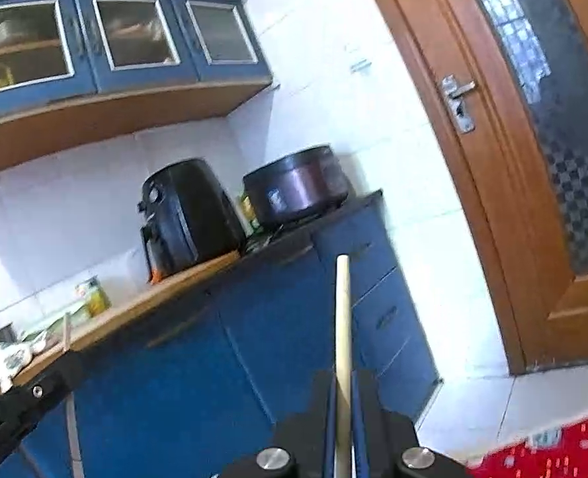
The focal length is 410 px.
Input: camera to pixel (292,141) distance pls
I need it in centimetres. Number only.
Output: 153
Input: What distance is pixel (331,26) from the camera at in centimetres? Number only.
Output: 129
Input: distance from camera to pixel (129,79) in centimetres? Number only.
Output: 101
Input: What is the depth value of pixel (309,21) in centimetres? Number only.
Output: 133
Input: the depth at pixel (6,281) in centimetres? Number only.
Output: 92
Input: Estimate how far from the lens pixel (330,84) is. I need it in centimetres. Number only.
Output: 137
